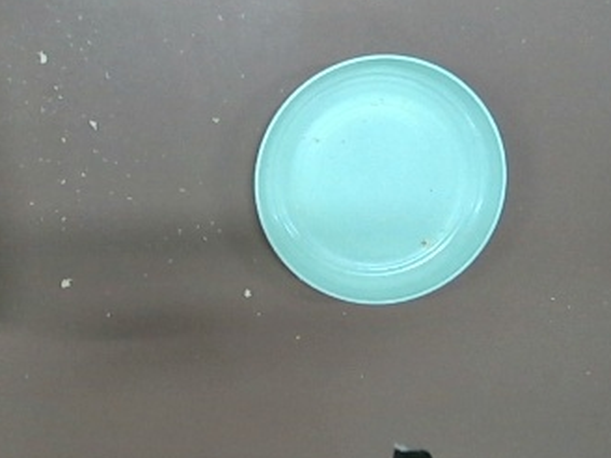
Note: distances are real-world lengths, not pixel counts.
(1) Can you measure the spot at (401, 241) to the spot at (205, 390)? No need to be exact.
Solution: about 21 centimetres
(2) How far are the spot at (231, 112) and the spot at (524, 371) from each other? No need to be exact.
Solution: about 33 centimetres
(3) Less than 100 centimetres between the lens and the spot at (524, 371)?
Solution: yep
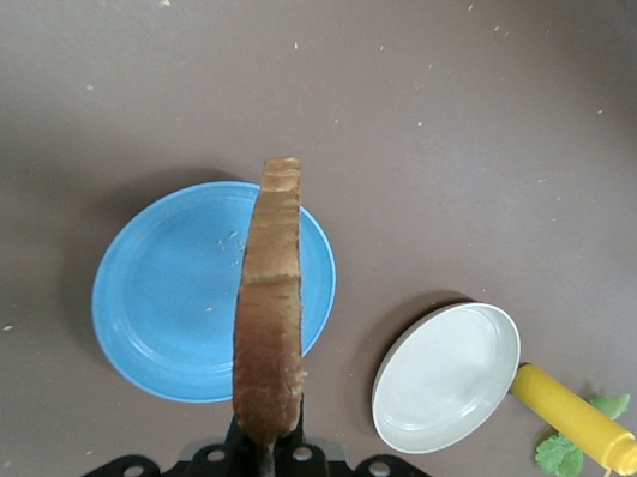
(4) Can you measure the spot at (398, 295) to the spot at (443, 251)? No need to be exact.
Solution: about 7 centimetres
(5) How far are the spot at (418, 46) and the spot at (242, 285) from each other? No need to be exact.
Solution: about 35 centimetres
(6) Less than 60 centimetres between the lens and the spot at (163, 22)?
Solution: yep
